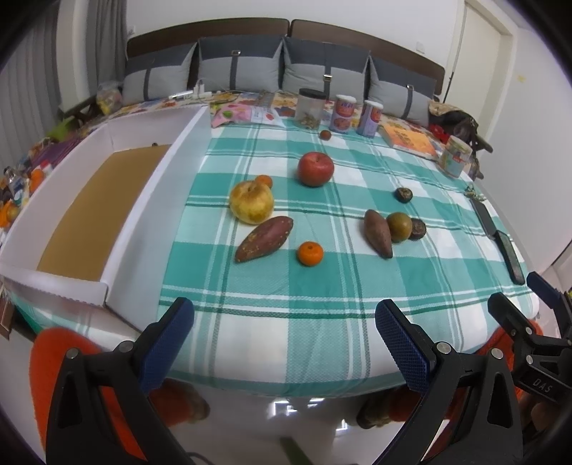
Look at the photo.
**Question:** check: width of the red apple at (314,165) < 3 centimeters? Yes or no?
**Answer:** No.

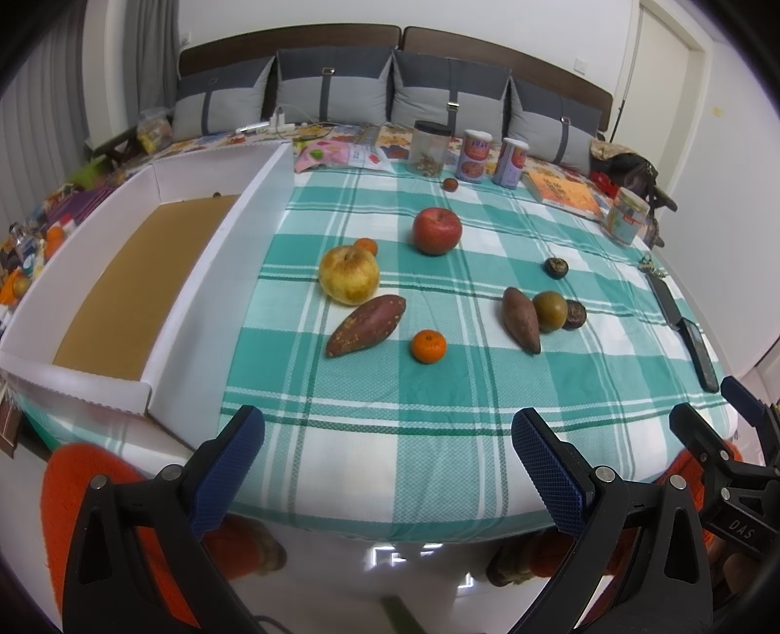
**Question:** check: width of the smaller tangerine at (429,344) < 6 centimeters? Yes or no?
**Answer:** Yes.

